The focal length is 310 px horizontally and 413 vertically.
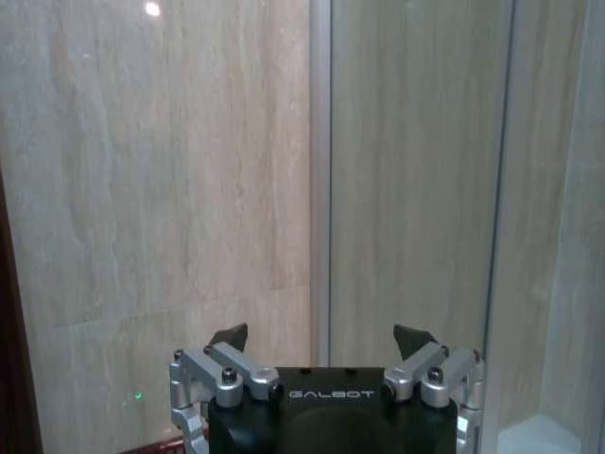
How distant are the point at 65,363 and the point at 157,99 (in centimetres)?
36.8

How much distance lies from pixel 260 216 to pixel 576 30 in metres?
0.478

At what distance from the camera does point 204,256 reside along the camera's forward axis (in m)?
0.575

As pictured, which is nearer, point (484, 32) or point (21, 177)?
point (484, 32)

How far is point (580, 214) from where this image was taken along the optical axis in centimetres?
23.5

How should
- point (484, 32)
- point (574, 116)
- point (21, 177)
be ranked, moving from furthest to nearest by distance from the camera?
point (21, 177), point (484, 32), point (574, 116)

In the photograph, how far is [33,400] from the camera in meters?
0.496

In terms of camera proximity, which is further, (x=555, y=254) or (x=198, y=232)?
(x=198, y=232)

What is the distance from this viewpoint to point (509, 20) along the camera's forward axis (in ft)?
0.860

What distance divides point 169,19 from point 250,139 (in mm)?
190

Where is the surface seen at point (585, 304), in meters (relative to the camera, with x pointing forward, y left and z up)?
(0.236, -0.217, -0.043)

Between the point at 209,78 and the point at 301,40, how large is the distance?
179mm

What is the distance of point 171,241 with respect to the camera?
1.806ft

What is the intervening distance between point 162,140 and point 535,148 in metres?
0.512

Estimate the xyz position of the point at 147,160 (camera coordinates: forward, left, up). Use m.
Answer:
(0.517, 0.262, 0.089)

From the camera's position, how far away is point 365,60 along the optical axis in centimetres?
51.0

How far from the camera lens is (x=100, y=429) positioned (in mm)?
557

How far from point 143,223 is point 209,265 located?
4.91 inches

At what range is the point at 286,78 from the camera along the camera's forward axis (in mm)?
581

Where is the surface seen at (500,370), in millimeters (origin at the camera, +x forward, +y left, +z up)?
(288, -185, -98)

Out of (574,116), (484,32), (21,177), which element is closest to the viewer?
(574,116)

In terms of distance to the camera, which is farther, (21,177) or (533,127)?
(21,177)

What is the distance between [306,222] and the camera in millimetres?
636
